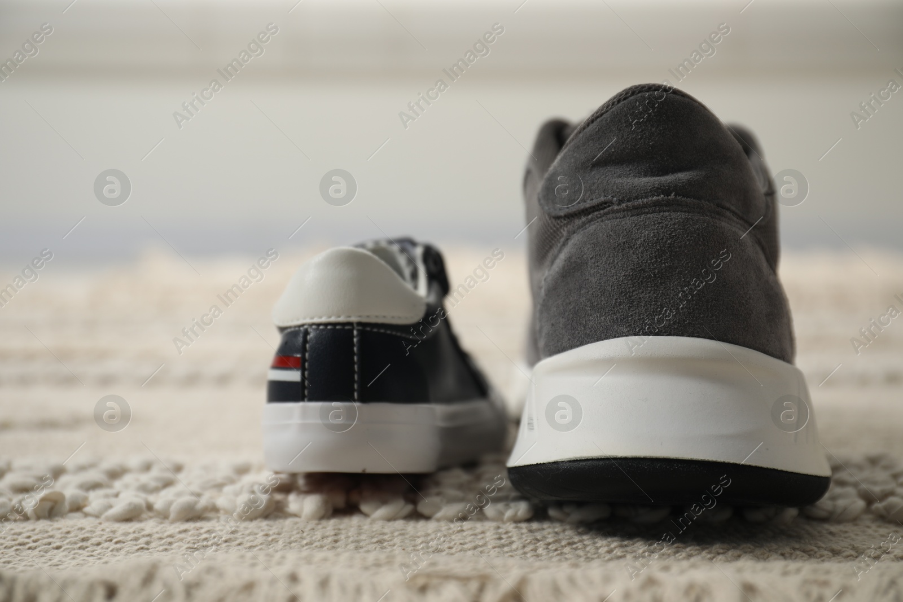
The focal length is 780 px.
Estimate the camera's range to the white midsole at (670, 407).
Options: 105 millimeters | 188 millimeters
188 millimeters

What distance is the gray suede upper from the camera at?
Options: 116 millimeters | 201 millimeters | 604 millimeters | 349 millimeters
201 millimeters

Report the depth value at the spot at pixel (710, 302).
Options: 124 millimeters | 196 millimeters
196 millimeters

how far away is the black outsole from the camera in this shot
Options: 64 millimeters | 38 millimeters | 108 millimeters | 184 millimeters
184 millimeters

Estimate the true distance between the gray suede upper at (654, 227) and the spot at pixel (710, 302).
Options: 62 millimeters | 24 millimeters | 38 millimeters
24 millimeters

What depth would a depth sensor at the camera report for the gray suede sneaker at (660, 315)?
Options: 196 millimeters | 279 millimeters | 138 millimeters | 397 millimeters
196 millimeters

